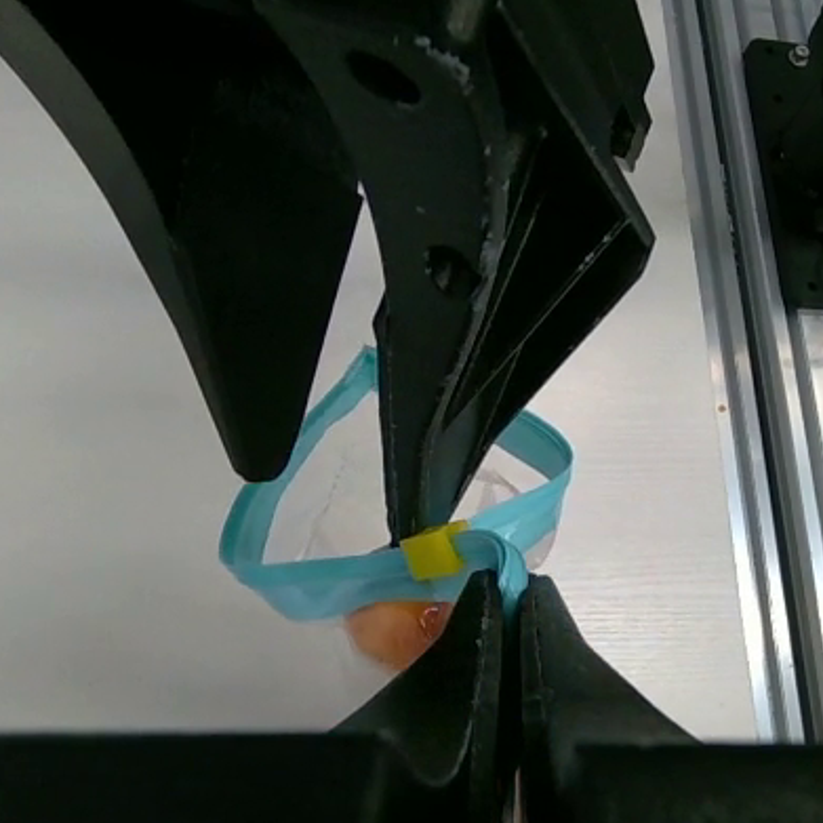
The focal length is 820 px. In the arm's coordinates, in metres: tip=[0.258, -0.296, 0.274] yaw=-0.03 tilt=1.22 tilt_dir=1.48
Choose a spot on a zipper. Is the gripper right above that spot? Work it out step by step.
Zipper: pixel (320, 590)
Going straight down, the gripper lands at: (423, 717)
Offset right in the picture ≈ -0.037 m
Offset up in the picture ≈ 0.007 m
Picture right, in the arm's axes = (cos(yaw), sin(yaw)) = (cos(-0.03), sin(-0.03)) = (1.000, -0.030)
Picture up, in the arm's axes = (-sin(yaw), cos(yaw)) = (0.030, 1.000)
Move = offset right · picture right + offset up · picture up = -0.037 · (1.000, -0.030) + 0.007 · (0.030, 1.000) = (-0.037, 0.008) m
Goal = tip + move = (0.258, -0.296) + (-0.037, 0.008) = (0.221, -0.288) m
Length of the move = √((-0.037)² + 0.008²) = 0.038 m
Lined up (within 0.02 m)? 0.038 ≥ 0.02, so no
